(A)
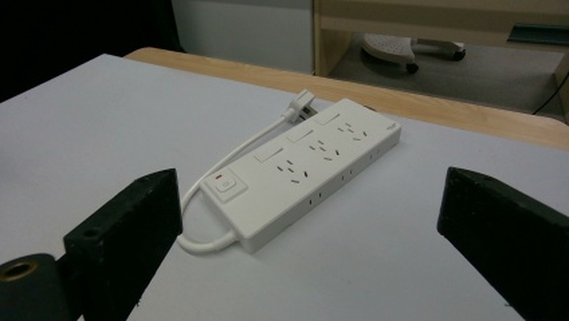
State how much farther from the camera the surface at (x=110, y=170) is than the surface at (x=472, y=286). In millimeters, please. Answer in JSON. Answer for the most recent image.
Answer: {"value_mm": 125}
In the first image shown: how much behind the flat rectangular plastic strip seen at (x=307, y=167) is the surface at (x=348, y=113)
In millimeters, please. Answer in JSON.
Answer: {"value_mm": 62}
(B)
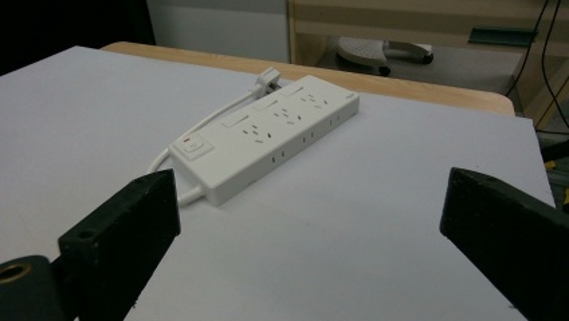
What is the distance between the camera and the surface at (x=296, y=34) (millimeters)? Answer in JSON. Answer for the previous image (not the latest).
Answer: {"value_mm": 1487}
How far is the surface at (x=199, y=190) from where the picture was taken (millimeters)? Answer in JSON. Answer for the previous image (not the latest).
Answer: {"value_mm": 309}
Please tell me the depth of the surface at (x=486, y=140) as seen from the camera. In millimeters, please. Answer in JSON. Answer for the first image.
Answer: {"value_mm": 332}
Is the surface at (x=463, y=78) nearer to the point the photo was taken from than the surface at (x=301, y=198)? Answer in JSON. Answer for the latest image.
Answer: {"value": false}
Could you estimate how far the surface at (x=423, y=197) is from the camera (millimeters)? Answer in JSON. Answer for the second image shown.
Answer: {"value_mm": 260}
